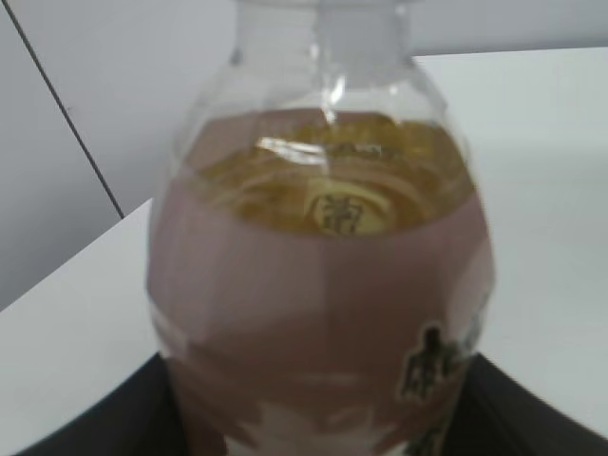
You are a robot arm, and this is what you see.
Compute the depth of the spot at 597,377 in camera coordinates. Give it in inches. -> about 8.8 inches
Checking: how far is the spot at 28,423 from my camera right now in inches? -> about 10.7 inches
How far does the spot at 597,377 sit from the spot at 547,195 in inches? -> about 6.1 inches
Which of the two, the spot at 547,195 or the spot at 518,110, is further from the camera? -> the spot at 518,110
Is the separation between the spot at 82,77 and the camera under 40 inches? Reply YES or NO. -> YES
